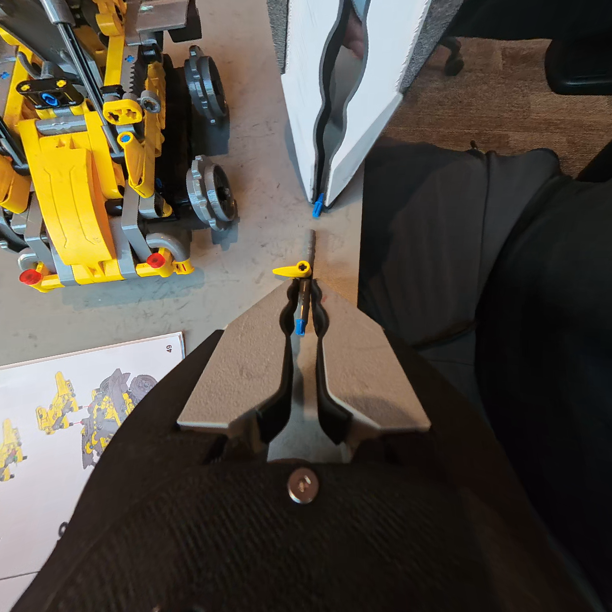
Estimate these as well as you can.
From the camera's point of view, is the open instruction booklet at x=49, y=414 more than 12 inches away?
No.
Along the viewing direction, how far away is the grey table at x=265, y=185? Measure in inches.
6.8 inches.
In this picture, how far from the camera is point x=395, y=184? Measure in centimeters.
27.5 centimeters.
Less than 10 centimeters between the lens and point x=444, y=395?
Yes.
